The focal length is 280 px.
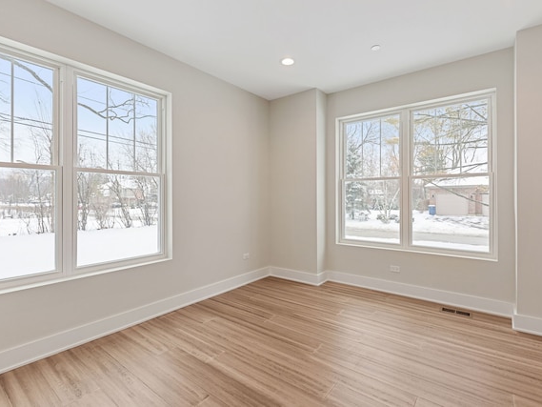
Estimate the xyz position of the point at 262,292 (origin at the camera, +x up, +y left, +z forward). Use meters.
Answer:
(-1.21, 0.11, 3.85)

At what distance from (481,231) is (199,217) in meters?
3.39

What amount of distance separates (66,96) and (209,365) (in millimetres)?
2596

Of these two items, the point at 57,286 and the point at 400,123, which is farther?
the point at 400,123

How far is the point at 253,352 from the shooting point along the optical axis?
2353 mm

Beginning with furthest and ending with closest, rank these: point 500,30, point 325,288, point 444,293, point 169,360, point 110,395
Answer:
point 325,288, point 444,293, point 500,30, point 169,360, point 110,395

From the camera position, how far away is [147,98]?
3201mm

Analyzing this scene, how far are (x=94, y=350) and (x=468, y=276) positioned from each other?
3873 mm

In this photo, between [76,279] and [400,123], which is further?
[400,123]

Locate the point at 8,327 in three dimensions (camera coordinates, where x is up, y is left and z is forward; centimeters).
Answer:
(-93, 197, 217)

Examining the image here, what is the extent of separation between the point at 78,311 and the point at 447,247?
158 inches

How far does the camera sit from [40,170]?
2.44m

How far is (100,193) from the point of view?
283 cm

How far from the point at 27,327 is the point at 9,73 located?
2.02 metres

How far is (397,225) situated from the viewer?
12.5 feet

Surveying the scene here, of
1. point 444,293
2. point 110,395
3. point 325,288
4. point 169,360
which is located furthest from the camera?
point 325,288

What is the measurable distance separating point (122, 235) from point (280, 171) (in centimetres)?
246

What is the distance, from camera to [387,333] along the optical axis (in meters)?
2.63

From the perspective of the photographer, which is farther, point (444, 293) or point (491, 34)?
point (444, 293)

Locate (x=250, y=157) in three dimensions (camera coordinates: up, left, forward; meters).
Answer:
(0.71, 0.31, 4.36)

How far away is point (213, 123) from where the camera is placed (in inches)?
148

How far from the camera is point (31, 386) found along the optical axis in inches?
77.6

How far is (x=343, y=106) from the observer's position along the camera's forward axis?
4.18m
